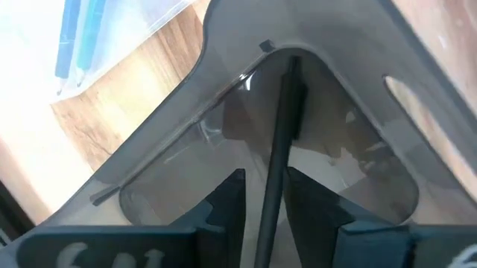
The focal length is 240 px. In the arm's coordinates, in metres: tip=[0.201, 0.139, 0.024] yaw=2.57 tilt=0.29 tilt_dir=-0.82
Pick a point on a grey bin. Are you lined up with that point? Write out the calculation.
Grey bin: pixel (387, 112)
Where the gripper would land: (274, 154)
Offset right in the picture ≈ 0.056 m
Offset up in the picture ≈ 0.027 m
Picture right, in the arm's axes = (cos(yaw), sin(yaw)) = (cos(2.57), sin(2.57)) = (-0.841, 0.541)
Picture up, in the arm's axes = (-sin(yaw), cos(yaw)) = (-0.541, -0.841)
Move = offset right * picture right + offset up * picture up = 0.056 * (-0.841, 0.541) + 0.027 * (-0.541, -0.841) = (-0.062, 0.008) m
Goal = tip + move = (0.201, 0.139) + (-0.062, 0.008) = (0.139, 0.147) m
Length of the move = sqrt((-0.062)^2 + 0.008^2) = 0.063 m
Lined up (within 0.02 m)? 0.063 >= 0.02, so no
